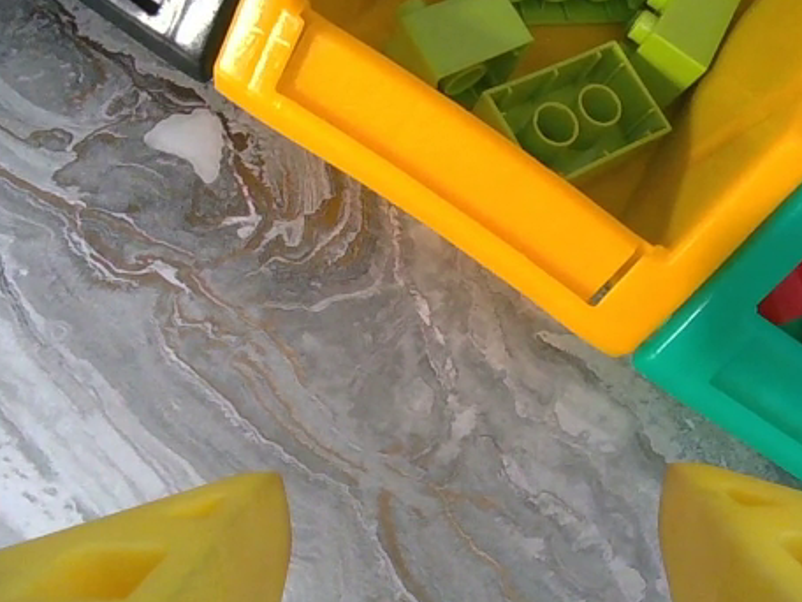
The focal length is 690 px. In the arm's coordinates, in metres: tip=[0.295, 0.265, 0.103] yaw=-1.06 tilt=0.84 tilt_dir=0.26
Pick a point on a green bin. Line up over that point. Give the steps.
Green bin: at (748, 382)
Spot straight below the gripper: (385, 506)
Gap right in the image ~ 0.080 m
Gap up in the image ~ 0.025 m
Image right, in the arm's axes = (cos(yaw), sin(yaw)) = (cos(-1.06), sin(-1.06)) = (0.489, -0.872)
Image up, in the arm's axes = (-sin(yaw), cos(yaw)) = (0.872, 0.489)
Move = gap right * image right + gap up * image up = 0.080 * (0.489, -0.872) + 0.025 * (0.872, 0.489) = (0.061, -0.058) m
Goal = tip + move = (0.295, 0.265) + (0.061, -0.058) = (0.356, 0.207) m
Distance to move = sqrt(0.061**2 + (-0.058)**2) = 0.084 m
Lined up before moving (within 0.02 m)? 0.084 >= 0.02, so no
